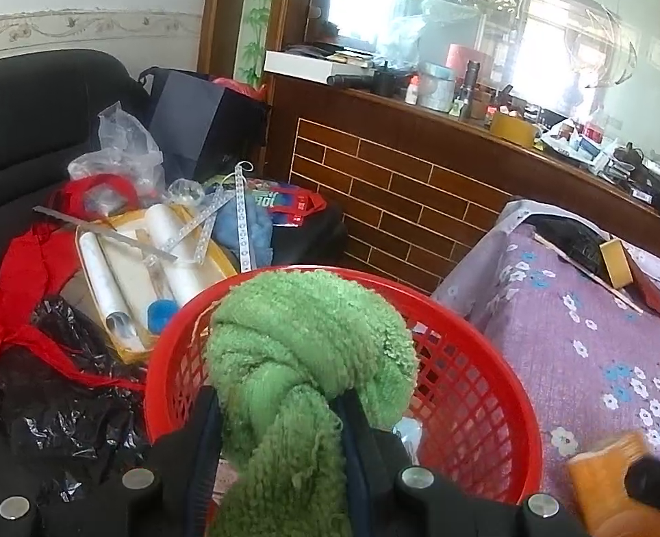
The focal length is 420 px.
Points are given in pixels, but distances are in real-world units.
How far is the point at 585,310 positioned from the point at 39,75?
1098 millimetres

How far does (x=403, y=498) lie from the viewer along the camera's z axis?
2.87 inches

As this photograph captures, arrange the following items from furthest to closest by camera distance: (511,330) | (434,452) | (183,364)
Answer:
(511,330), (434,452), (183,364)

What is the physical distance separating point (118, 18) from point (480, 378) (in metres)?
1.363

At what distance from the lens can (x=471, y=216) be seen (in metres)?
0.939

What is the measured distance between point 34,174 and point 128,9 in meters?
0.695

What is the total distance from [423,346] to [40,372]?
56.8 cm

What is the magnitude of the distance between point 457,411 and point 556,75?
1.004 meters

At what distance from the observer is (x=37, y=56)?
0.731m

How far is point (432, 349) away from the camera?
27.5cm

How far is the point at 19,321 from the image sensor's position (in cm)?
59.6

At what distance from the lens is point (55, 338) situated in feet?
1.887

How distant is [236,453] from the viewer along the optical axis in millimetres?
98

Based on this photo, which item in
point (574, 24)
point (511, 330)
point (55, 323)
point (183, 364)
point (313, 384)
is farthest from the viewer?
point (574, 24)

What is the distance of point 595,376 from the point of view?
31.0cm

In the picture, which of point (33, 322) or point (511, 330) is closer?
point (511, 330)

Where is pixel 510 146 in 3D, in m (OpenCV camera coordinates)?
(0.398, -0.266, 0.834)

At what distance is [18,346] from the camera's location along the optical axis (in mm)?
553

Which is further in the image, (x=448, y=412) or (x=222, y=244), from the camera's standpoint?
(x=222, y=244)

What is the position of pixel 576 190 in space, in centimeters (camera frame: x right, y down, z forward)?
(55.1, -17.5, 80.7)

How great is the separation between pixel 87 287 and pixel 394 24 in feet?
3.415

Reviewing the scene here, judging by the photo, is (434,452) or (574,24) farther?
(574,24)

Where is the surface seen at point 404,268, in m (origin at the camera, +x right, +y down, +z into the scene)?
(0.194, -0.002, 1.077)
